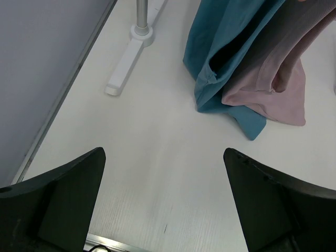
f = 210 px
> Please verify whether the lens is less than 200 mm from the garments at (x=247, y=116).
No.
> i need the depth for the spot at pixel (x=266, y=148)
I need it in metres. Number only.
0.435
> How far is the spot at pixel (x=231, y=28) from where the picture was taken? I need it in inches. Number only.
10.1
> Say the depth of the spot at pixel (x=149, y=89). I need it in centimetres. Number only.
46.5
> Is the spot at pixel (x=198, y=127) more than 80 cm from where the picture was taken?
No.
